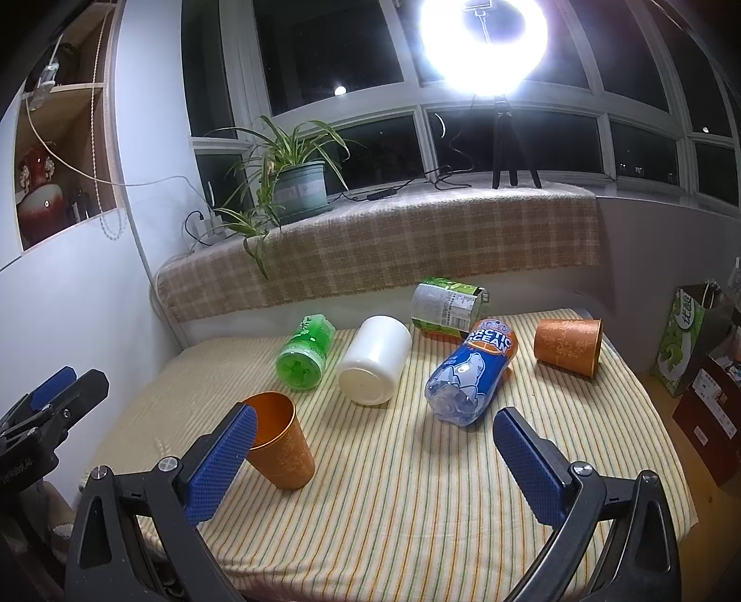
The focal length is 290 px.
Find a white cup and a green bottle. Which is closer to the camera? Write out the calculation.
White cup: pixel (369, 371), depth: about 30.6 cm
Green bottle: pixel (302, 358), depth: about 36.1 cm
Compare the depths: 30.6 < 36.1
Closer: white cup
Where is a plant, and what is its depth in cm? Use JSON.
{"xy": [279, 157], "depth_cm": 52.6}
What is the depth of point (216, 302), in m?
0.555
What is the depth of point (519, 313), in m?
0.477
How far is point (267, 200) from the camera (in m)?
0.417
